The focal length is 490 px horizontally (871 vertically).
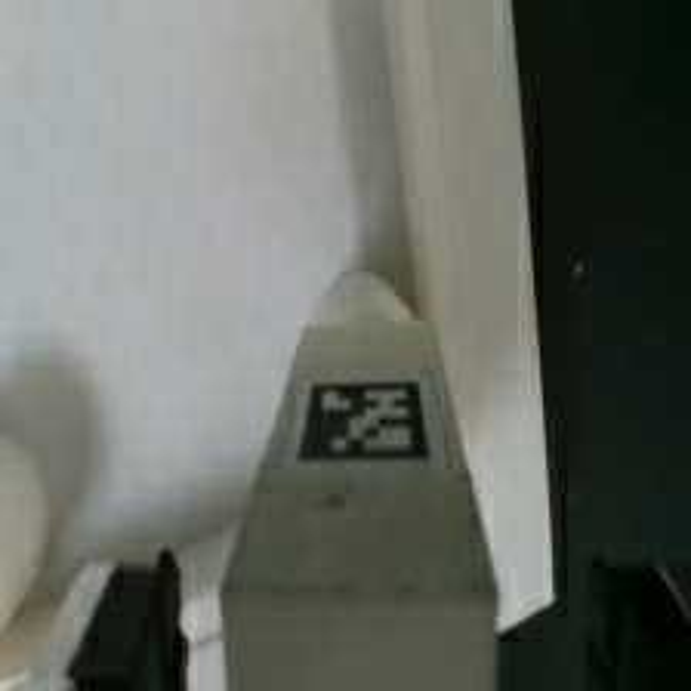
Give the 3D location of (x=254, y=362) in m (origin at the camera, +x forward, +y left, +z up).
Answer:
(0.148, 0.029, -0.004)

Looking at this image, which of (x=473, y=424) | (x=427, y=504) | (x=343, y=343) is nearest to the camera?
(x=427, y=504)

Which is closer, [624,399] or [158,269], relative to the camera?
[158,269]

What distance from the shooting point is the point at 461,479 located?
0.220 ft

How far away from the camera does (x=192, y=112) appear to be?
13.9 centimetres

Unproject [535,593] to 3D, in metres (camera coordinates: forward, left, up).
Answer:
(0.137, -0.052, -0.040)

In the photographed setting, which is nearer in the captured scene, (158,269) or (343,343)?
(343,343)

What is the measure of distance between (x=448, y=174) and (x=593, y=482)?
0.089 metres

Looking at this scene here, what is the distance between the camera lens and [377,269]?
14.9 cm

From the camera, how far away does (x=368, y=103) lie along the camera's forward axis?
0.470 feet

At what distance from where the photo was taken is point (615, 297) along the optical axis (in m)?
0.159

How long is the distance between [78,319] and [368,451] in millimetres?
108

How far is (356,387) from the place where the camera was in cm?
8.8

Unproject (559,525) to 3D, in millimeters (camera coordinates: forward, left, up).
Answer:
(167, -71, -36)

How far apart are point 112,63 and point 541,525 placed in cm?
13.9

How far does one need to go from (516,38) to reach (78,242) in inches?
5.22

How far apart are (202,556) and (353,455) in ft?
0.294

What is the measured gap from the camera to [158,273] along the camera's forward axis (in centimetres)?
14.3

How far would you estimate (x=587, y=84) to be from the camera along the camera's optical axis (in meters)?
0.151

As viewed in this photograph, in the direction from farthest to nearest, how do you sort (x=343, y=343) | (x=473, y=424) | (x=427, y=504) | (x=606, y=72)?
1. (x=606, y=72)
2. (x=473, y=424)
3. (x=343, y=343)
4. (x=427, y=504)

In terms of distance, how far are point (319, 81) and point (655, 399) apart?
0.126 metres

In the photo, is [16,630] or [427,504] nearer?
[427,504]

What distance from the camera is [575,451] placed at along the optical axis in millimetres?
164
